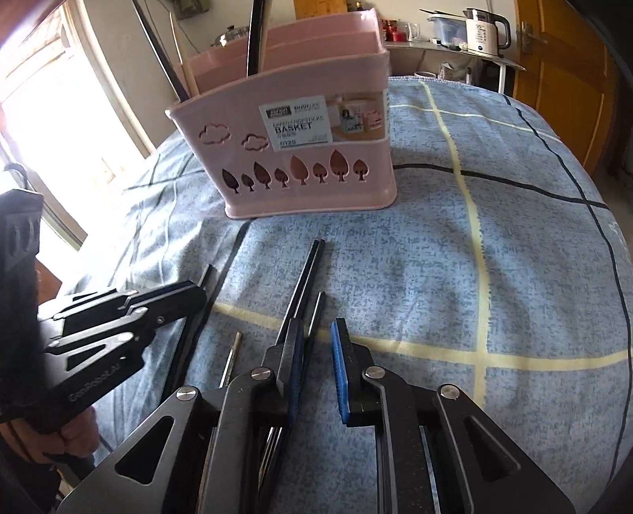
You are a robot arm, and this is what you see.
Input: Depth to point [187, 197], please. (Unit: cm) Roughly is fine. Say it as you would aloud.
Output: twenty-four centimetres
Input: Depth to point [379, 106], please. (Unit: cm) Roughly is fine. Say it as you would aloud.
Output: eleven centimetres
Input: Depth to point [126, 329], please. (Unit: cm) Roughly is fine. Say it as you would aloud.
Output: ten centimetres
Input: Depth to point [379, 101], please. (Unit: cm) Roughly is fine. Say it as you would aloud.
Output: eleven centimetres
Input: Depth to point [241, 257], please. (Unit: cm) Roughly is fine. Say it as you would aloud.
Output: seventeen centimetres
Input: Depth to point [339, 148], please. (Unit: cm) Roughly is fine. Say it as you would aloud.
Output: fourteen centimetres
